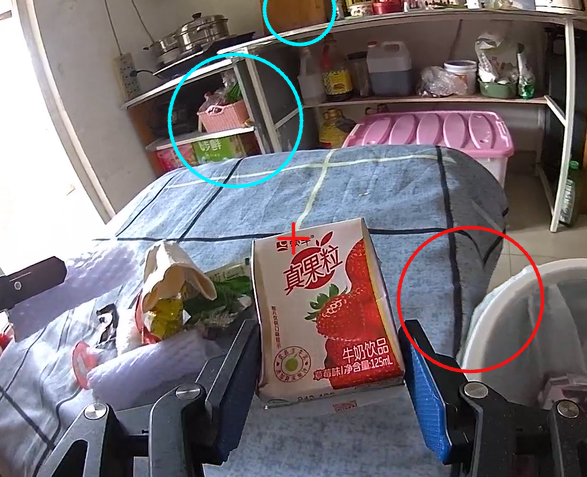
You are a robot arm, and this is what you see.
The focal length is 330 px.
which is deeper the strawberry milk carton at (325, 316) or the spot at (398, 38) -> the spot at (398, 38)
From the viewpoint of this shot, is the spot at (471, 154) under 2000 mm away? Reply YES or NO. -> YES
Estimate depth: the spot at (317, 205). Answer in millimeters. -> 394 mm
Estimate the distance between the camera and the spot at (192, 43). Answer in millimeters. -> 1146 mm
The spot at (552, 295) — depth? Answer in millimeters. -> 206 mm
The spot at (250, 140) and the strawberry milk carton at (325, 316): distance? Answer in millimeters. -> 1313 mm
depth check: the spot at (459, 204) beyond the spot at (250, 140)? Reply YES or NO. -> NO
